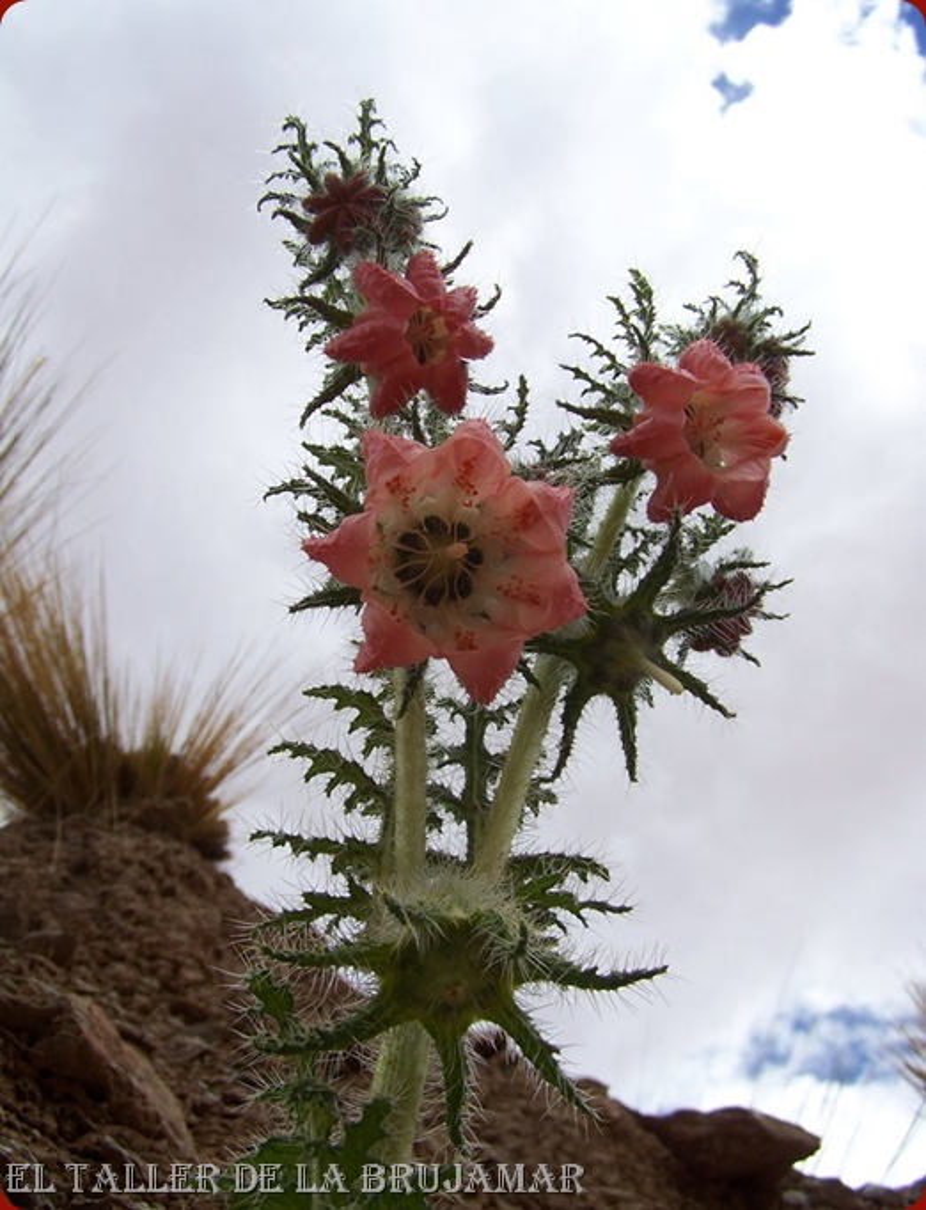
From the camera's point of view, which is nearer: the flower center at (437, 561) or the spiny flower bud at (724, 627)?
The flower center
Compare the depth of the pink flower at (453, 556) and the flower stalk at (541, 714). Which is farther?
The flower stalk
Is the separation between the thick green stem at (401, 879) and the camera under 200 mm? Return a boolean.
False
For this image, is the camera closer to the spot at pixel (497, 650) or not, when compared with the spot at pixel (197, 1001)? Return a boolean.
True
